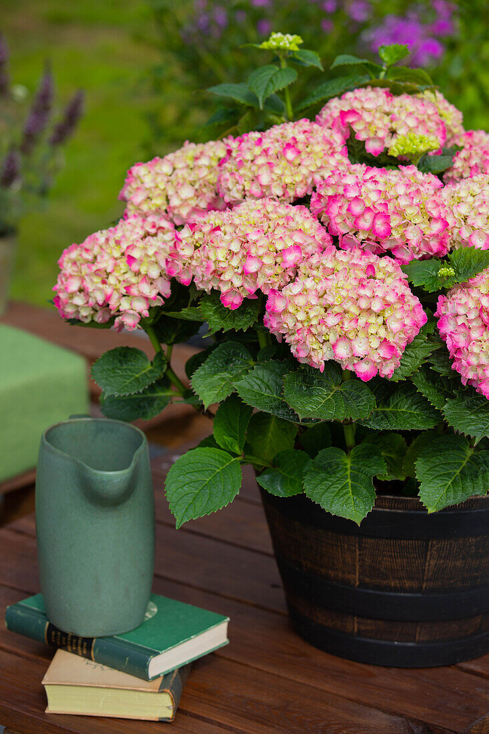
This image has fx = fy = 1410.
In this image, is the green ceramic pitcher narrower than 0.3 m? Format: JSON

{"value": true}

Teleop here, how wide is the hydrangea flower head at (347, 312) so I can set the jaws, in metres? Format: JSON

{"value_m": 0.14}

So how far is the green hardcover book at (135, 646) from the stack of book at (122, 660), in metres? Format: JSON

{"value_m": 0.02}

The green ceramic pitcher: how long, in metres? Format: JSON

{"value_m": 0.21}

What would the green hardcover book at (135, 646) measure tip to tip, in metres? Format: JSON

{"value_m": 0.22}

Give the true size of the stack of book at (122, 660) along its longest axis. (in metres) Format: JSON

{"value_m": 0.21}

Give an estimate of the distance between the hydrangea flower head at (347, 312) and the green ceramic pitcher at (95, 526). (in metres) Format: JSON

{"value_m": 0.32}

